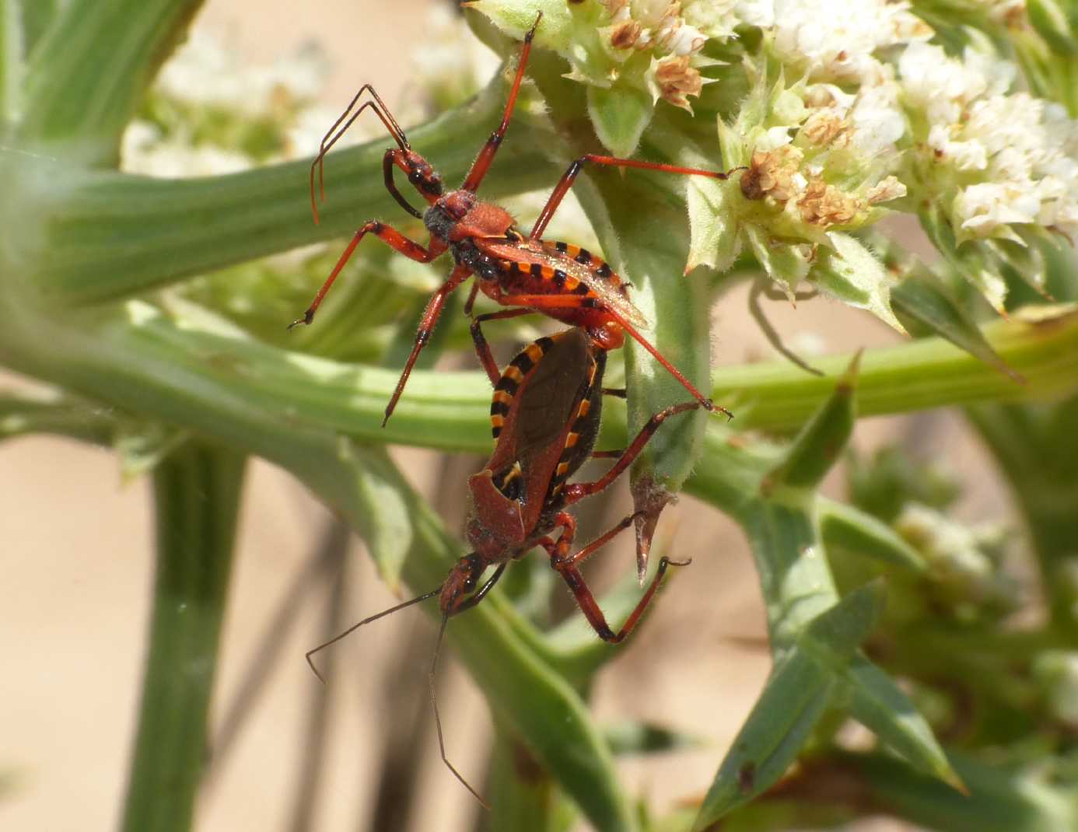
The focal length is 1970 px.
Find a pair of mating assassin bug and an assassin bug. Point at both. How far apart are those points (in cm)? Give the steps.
Pair of mating assassin bug: pixel (535, 380), depth ≈ 9.4 cm
Assassin bug: pixel (537, 484), depth ≈ 9.8 cm
Difference in the image plane ≈ 0.5 cm
Depth difference = 9.8 − 9.4 = 0.4 cm
Straight-line distance = √(difference in the image plane² + depth difference²) = √(0.5² + 0.4²) = 0.6 cm
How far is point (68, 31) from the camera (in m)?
0.098
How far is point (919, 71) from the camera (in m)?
0.090
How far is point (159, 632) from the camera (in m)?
0.114
